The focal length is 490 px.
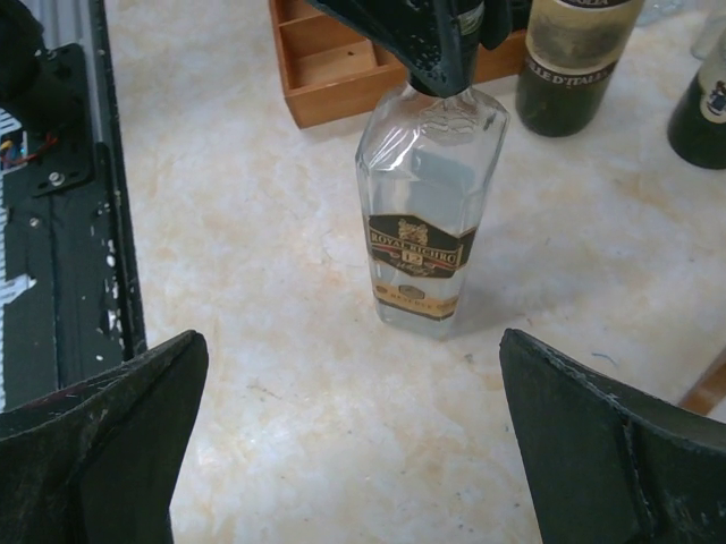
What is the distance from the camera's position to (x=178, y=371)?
126 mm

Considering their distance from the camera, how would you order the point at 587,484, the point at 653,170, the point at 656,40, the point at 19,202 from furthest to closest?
the point at 19,202 → the point at 656,40 → the point at 653,170 → the point at 587,484

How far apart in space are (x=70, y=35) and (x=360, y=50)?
1.213ft

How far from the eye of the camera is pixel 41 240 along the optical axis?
491mm

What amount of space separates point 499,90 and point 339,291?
0.249 meters

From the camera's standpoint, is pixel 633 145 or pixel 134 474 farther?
pixel 633 145

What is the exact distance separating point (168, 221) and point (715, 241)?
48.4 centimetres

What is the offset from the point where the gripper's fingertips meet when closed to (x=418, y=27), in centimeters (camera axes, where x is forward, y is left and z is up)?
(1.9, -2.2, 10.5)

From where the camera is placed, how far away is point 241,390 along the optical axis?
41.1 cm

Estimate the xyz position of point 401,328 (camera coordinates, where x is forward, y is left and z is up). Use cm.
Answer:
(39.7, -3.1, -4.5)

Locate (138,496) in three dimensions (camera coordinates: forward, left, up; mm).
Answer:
(103, 48, -48)

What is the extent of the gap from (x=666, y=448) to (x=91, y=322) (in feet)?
1.595

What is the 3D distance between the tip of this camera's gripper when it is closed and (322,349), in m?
0.268

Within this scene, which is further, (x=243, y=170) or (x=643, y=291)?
(x=243, y=170)

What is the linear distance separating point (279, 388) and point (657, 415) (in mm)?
350

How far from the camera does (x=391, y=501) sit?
362mm

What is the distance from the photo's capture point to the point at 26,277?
1.571ft

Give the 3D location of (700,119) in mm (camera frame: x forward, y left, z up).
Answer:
(374, -261, 118)

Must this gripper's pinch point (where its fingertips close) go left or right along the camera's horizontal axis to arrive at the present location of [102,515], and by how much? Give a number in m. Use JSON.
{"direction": "left", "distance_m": 0.045}

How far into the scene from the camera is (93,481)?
0.086m

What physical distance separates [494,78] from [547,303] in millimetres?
229

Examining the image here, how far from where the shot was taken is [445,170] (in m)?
0.223

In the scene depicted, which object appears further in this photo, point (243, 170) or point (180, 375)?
point (243, 170)

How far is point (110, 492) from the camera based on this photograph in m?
0.092

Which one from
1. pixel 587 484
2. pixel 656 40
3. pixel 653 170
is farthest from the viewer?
pixel 656 40

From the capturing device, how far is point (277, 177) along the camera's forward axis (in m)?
0.478

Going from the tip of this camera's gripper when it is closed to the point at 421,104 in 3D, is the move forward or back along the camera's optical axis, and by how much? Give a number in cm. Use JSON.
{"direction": "forward", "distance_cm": 6.8}
